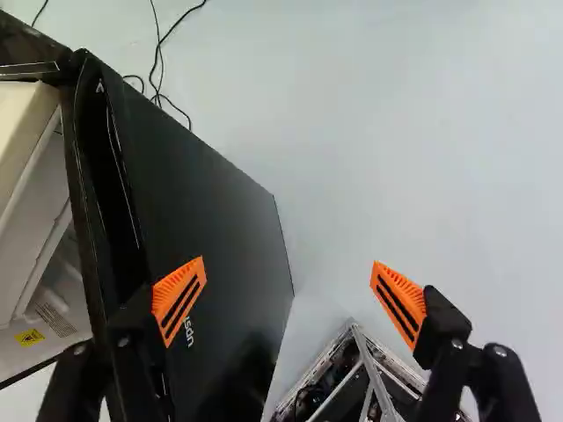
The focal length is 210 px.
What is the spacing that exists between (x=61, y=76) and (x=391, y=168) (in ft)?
3.211

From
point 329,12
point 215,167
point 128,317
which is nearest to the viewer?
point 128,317

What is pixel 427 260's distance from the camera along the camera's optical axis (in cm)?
87.5

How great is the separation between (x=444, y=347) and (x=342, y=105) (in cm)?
103.4

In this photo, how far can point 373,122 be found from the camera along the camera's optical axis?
0.922m

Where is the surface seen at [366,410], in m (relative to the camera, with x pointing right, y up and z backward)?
(0.168, -0.417, -0.454)

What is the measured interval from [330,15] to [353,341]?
1.432 meters

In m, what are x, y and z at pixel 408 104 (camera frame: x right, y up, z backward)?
(0.518, 0.508, -0.908)

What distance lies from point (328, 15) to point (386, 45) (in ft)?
1.017

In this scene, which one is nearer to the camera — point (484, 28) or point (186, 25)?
point (484, 28)

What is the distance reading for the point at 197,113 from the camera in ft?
3.350

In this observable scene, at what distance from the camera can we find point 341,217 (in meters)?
0.921

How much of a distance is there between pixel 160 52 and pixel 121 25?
0.321 metres

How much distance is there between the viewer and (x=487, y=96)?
87.0cm

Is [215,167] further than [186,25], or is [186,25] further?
[186,25]

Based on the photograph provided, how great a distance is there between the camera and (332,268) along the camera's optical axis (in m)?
0.917

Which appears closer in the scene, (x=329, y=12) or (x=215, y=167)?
(x=215, y=167)

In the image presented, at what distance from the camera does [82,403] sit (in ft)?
0.272

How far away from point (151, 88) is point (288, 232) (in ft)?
3.340

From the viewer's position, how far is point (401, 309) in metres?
0.135

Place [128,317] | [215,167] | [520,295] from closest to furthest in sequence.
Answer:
1. [128,317]
2. [215,167]
3. [520,295]

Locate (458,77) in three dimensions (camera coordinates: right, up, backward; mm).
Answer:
(731, 620, -887)

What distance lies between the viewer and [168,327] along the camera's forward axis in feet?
0.414
